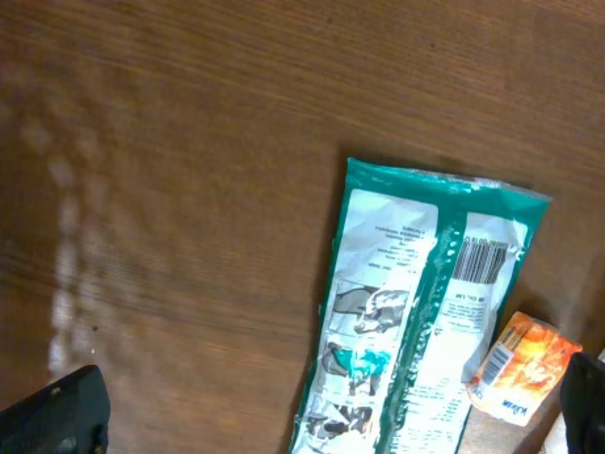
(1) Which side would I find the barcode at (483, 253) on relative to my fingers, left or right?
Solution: Right.
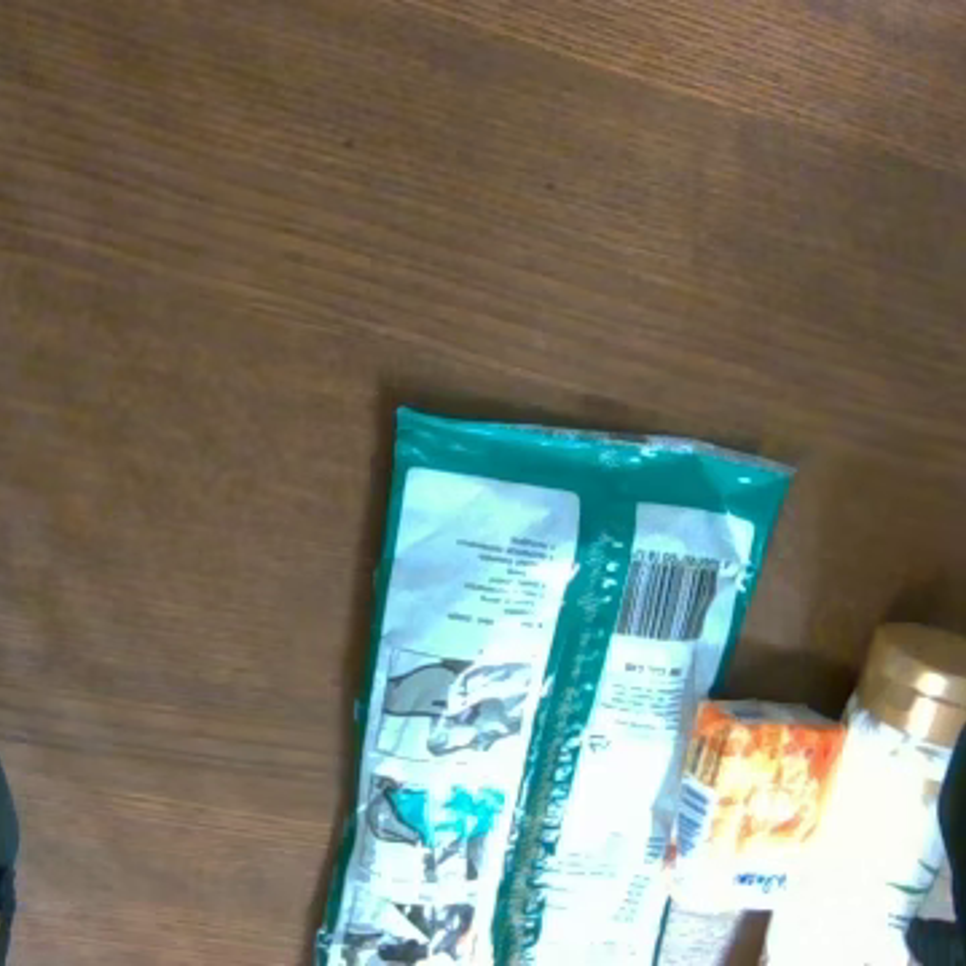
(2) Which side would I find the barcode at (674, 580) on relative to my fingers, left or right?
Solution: Right.
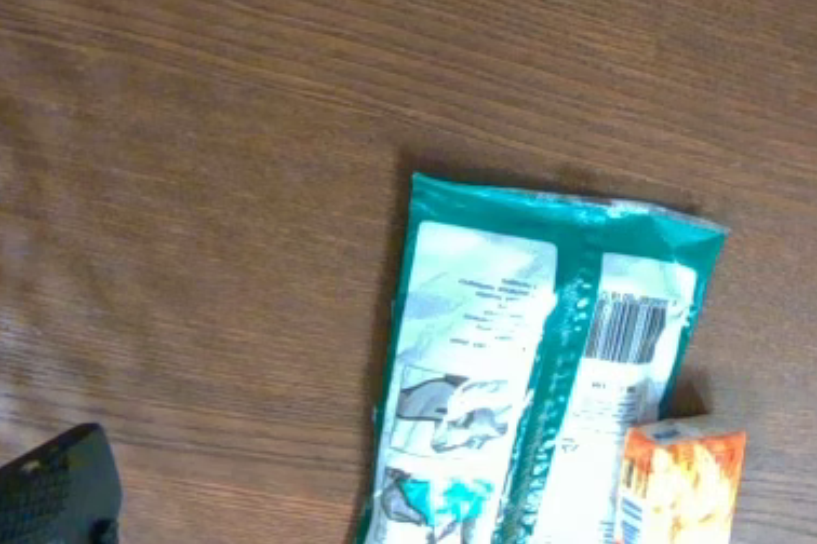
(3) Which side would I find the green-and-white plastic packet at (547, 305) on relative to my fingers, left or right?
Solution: Right.
